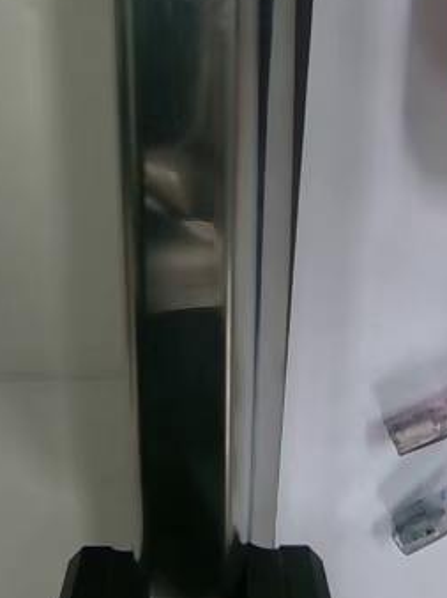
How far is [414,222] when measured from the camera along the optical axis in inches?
4.56

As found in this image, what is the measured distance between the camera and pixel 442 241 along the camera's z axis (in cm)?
11.7

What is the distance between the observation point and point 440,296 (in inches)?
4.75

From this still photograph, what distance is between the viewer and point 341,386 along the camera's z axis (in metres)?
0.125

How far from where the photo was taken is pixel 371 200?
4.51 inches
